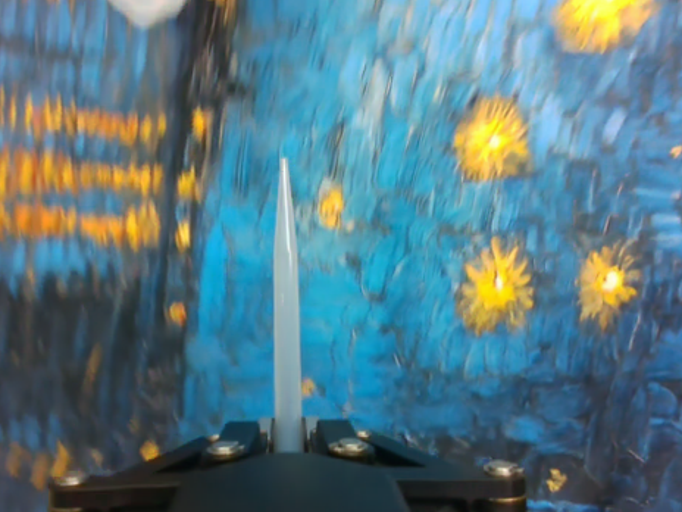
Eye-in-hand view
> Estimate the distance from the camera to point x=465, y=93.
around 42.3 centimeters
> Can the camera see the blue-and-yellow painted cloth right now?
yes
> Estimate depth: point x=168, y=403.
around 46.2 centimeters
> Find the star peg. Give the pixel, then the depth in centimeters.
not visible
